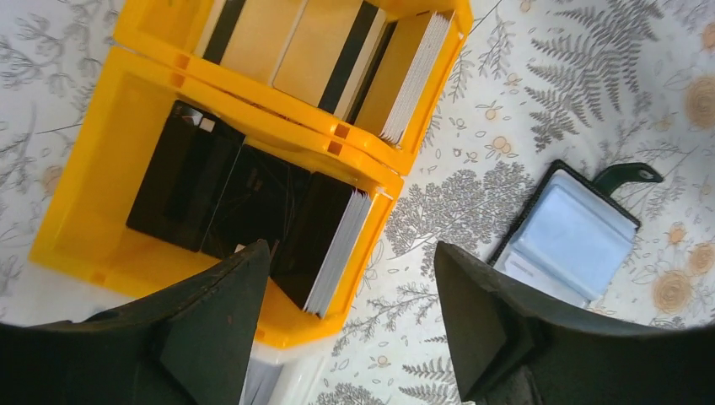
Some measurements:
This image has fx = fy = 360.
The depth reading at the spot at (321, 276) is 23.3 centimetres.
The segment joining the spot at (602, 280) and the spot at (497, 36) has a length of 22.2 centimetres.
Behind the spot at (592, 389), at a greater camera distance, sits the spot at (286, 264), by 21.0 centimetres.
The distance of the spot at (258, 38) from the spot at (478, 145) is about 18.5 centimetres.
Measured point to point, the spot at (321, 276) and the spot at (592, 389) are 18.8 centimetres apart.
